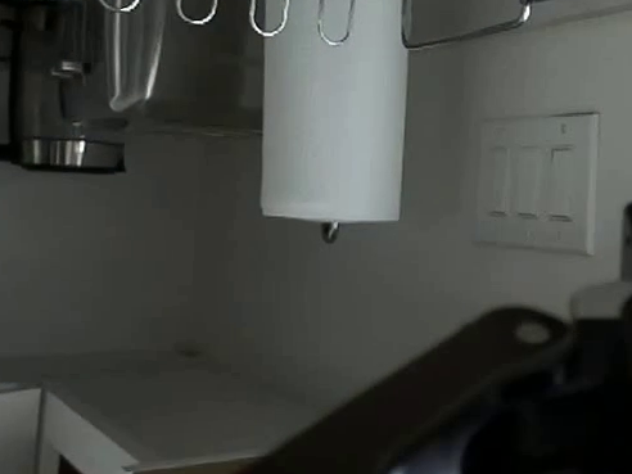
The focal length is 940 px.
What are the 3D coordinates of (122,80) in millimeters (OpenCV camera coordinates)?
(-194, -163, 1019)

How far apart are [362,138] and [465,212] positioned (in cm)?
23.1

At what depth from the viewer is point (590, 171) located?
80.6cm

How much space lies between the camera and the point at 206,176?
64.43 inches

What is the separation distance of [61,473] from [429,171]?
52.2 cm

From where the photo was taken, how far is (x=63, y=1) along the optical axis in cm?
119.4

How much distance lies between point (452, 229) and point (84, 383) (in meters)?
0.546

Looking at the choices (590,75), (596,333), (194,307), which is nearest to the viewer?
(596,333)

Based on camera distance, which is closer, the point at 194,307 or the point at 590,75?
the point at 590,75

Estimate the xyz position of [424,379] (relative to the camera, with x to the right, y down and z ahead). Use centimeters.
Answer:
(1.3, 1.6, 10.9)

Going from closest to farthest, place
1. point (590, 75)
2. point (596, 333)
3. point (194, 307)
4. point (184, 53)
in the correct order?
point (596, 333)
point (590, 75)
point (184, 53)
point (194, 307)

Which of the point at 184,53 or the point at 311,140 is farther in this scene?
the point at 184,53

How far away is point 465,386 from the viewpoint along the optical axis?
107mm

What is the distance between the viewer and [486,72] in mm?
942

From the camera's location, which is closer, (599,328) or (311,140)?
(599,328)

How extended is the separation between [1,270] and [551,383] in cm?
152.9

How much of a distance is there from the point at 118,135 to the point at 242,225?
0.223 m

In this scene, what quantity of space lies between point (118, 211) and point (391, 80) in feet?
3.033

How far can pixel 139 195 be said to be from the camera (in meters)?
1.619

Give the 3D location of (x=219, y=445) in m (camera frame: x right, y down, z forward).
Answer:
(-0.084, 0.191, 0.930)

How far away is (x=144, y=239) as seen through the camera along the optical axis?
5.360 ft

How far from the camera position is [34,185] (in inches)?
61.41

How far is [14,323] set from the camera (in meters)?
1.578
